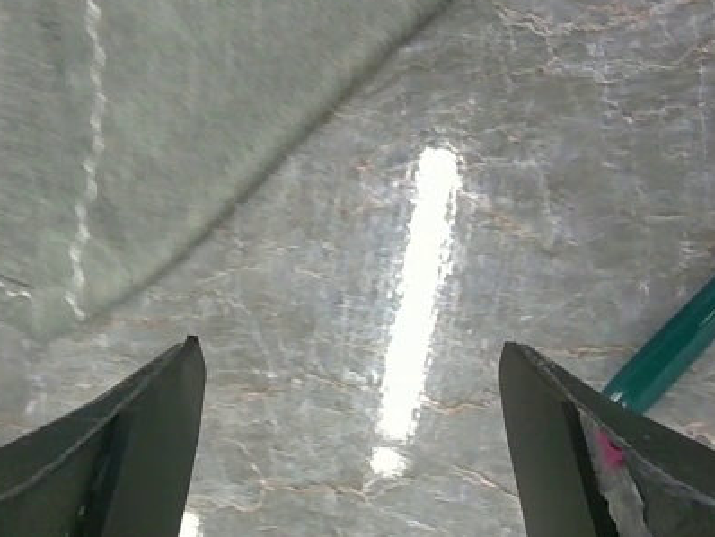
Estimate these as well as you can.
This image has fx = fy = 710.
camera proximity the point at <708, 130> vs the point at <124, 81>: The point at <708, 130>.
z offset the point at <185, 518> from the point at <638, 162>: 11.2 centimetres.
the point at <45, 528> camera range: 7.6 centimetres.
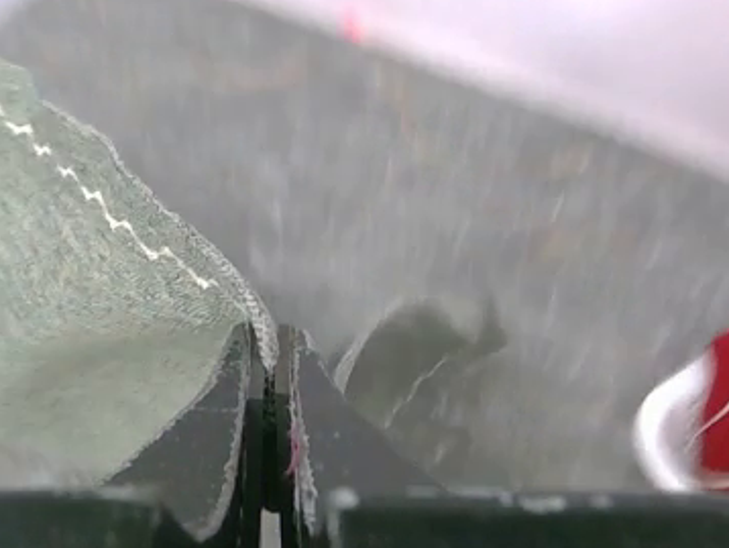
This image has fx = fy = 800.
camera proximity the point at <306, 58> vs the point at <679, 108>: The point at <679, 108>.
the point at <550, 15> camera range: 66.3 centimetres.
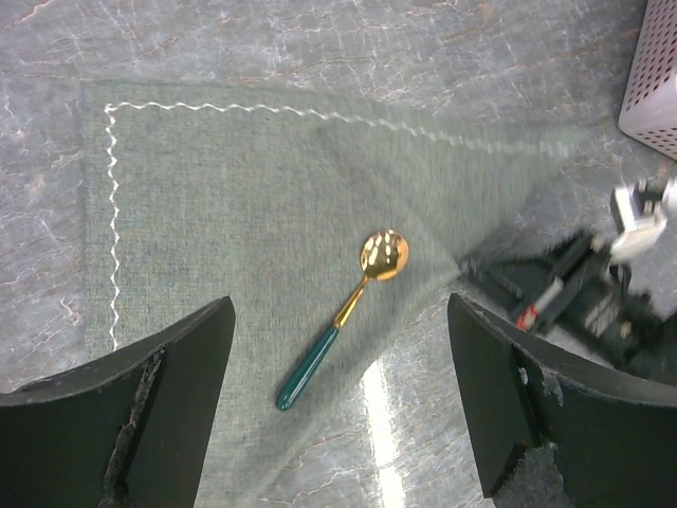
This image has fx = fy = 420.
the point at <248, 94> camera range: 37.3 centimetres.
